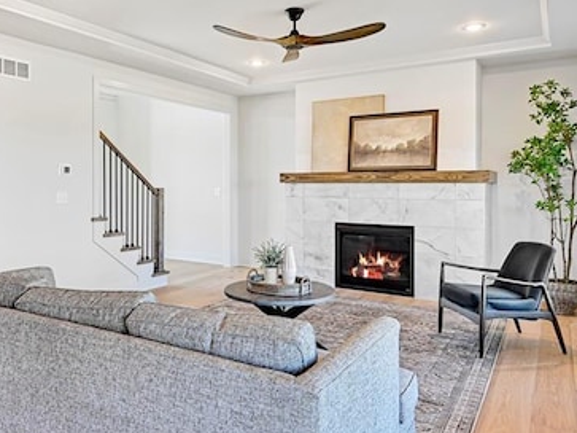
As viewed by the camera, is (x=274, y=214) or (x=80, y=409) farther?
(x=274, y=214)

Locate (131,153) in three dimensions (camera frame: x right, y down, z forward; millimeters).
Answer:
(-2733, -1087, 8624)

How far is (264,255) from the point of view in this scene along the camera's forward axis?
12.6 ft

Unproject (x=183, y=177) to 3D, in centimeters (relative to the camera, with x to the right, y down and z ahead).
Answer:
(-172, -63, 816)

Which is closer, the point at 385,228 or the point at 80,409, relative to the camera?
the point at 80,409

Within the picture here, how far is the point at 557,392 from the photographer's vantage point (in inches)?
128

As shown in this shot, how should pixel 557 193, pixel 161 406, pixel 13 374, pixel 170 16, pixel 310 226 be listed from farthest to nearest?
pixel 310 226
pixel 557 193
pixel 170 16
pixel 13 374
pixel 161 406

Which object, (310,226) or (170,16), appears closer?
(170,16)

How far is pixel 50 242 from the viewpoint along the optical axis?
467 cm

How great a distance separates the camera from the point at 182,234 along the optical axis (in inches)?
325

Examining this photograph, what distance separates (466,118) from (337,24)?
6.38 feet

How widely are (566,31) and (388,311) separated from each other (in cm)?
291

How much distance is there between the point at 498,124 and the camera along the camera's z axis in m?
5.79

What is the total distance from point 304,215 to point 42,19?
3653 millimetres

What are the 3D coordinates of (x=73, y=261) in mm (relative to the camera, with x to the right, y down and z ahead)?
(-2134, 448, 4921)

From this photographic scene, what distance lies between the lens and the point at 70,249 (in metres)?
4.88

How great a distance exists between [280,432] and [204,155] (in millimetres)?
6824

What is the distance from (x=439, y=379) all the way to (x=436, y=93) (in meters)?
3.35

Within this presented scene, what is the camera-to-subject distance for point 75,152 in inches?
193

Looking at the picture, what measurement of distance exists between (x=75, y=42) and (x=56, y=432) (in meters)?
3.63

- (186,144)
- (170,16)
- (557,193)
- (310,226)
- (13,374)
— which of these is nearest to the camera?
(13,374)

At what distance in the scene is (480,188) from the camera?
5.45 metres

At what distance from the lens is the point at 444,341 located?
4180 mm
